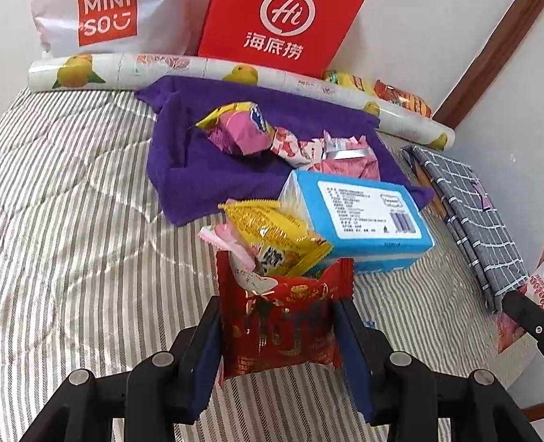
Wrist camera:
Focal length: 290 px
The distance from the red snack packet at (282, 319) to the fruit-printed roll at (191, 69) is 376 mm.
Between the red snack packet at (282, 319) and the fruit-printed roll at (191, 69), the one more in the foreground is the red snack packet.
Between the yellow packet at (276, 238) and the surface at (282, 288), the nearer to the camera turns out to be the surface at (282, 288).
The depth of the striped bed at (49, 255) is 193 mm.
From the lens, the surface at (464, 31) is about 503 mm away.
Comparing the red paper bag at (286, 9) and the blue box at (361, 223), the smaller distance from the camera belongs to the blue box.
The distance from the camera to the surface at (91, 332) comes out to 173 mm.
